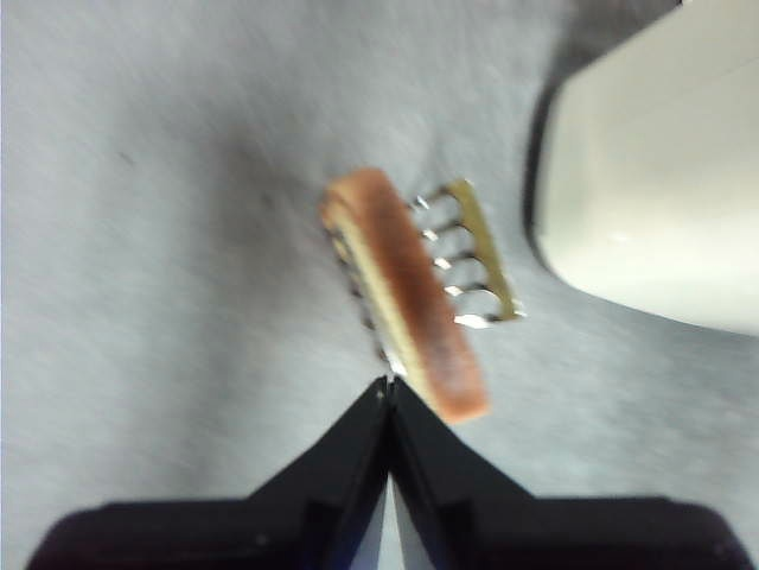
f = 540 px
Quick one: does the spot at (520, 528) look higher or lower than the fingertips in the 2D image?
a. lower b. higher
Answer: a.
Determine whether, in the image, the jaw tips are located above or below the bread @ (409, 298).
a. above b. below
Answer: b.
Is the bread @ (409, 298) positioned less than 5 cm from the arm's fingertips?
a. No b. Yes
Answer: a.
